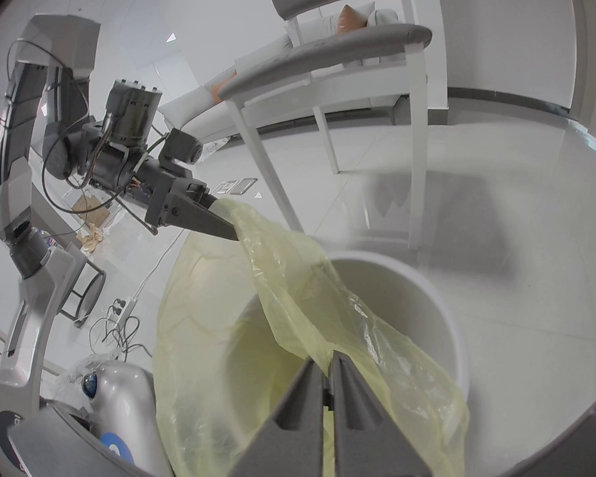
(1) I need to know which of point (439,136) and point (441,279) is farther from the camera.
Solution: point (439,136)
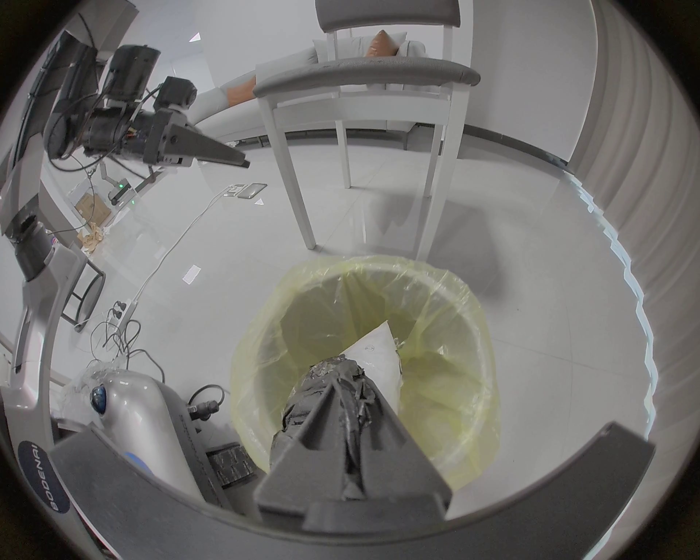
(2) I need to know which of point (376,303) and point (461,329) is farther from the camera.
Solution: point (376,303)
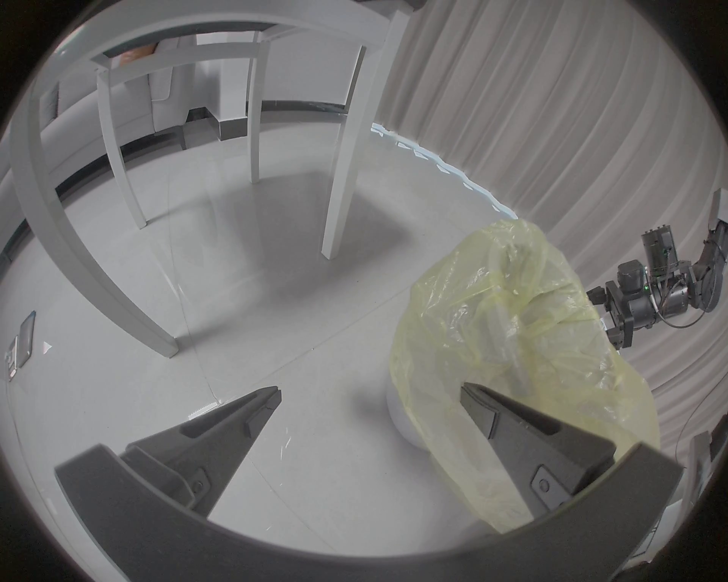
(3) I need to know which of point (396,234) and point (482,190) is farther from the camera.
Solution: point (482,190)
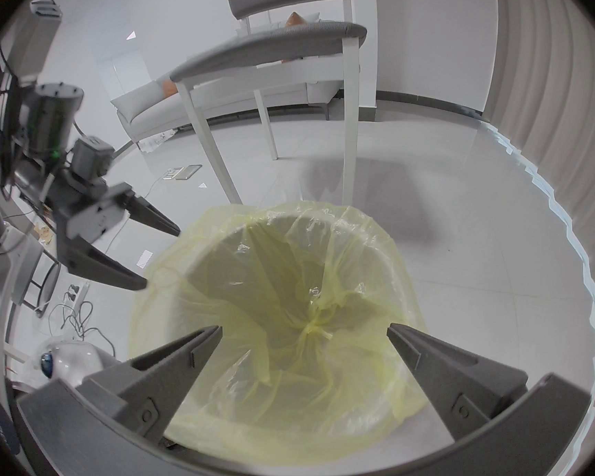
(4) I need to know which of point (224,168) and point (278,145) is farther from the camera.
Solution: point (278,145)
